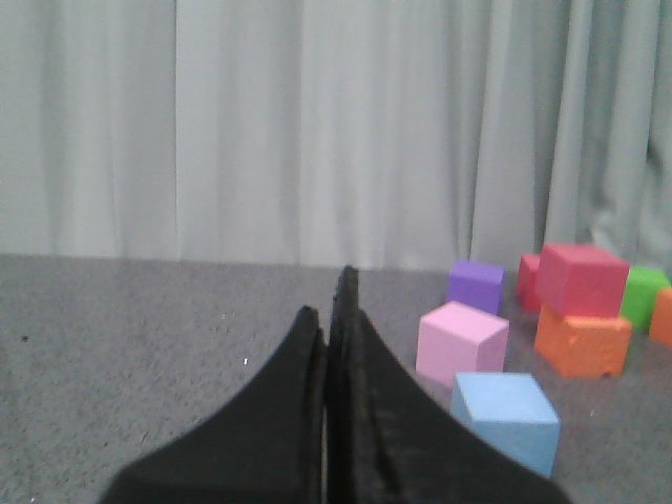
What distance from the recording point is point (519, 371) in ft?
1.73

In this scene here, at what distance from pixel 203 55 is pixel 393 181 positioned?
1.056 ft

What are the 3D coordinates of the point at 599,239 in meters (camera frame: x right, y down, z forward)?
(0.401, 0.017, 0.793)

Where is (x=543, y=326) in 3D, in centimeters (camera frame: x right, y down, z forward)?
(22.0, 10.4, 55.3)

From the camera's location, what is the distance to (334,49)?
28.38 inches

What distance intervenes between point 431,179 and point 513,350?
0.941ft

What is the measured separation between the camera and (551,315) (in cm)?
53.6

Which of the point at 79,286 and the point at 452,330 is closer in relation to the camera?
the point at 452,330

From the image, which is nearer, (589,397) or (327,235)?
(589,397)

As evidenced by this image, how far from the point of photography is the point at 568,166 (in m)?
0.74

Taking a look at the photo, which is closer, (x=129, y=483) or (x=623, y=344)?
(x=129, y=483)

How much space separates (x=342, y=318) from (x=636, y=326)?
641 mm

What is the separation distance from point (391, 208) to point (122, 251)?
0.41 meters

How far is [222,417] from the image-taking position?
72 mm

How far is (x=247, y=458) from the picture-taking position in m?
0.06

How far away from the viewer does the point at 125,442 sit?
406 mm

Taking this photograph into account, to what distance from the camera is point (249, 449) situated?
0.208 ft

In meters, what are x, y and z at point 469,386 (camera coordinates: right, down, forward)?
(0.102, 0.122, 0.397)

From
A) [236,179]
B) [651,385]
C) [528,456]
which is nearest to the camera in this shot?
[528,456]

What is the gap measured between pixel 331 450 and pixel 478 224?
2.311 ft

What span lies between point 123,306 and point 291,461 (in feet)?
2.06

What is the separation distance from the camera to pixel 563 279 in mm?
511

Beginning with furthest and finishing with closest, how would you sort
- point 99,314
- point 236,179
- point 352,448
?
point 236,179 → point 99,314 → point 352,448
